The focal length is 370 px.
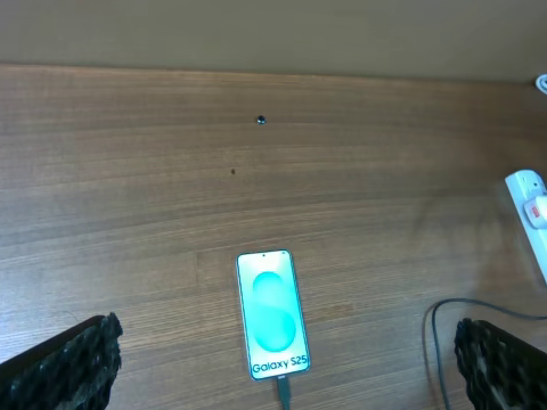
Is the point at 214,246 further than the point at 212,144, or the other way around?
the point at 212,144

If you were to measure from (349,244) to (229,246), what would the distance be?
163mm

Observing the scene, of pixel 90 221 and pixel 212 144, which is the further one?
pixel 212 144

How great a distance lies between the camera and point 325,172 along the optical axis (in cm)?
54.1

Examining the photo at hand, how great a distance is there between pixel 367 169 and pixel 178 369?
37.4 cm

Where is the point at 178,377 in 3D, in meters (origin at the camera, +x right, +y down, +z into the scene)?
(-0.101, 0.185, 0.399)

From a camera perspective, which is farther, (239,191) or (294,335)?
(239,191)

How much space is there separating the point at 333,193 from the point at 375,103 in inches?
7.82

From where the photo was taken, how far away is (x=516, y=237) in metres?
0.572

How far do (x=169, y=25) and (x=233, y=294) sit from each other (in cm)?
35.2

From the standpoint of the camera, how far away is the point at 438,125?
62.9cm

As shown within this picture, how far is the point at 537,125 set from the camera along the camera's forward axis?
69.1 cm

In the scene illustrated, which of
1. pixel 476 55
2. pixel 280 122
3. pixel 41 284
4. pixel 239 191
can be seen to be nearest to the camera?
pixel 41 284

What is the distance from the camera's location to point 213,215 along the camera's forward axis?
479mm

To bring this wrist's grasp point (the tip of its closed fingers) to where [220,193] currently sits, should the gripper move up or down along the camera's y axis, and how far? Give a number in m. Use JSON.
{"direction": "up", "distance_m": 0.050}

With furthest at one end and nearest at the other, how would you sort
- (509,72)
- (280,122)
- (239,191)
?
(509,72) → (280,122) → (239,191)

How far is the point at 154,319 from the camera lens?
0.417m

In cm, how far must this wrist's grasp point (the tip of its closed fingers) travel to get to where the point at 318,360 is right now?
37.6

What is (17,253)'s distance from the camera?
0.415m

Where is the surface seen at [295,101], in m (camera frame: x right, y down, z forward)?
(0.036, -0.162, 0.579)

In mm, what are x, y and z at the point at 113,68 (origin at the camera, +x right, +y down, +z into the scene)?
(-225, -192, 531)

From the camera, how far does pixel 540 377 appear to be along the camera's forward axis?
0.067m

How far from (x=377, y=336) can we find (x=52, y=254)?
0.396m

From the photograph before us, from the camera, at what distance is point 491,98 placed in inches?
27.21

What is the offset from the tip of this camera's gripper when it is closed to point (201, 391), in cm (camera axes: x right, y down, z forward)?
(-8.2, 16.6, 30.4)

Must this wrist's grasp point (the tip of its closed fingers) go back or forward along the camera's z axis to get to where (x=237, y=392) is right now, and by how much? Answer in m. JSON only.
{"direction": "forward", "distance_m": 0.310}

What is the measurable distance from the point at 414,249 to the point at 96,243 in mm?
416
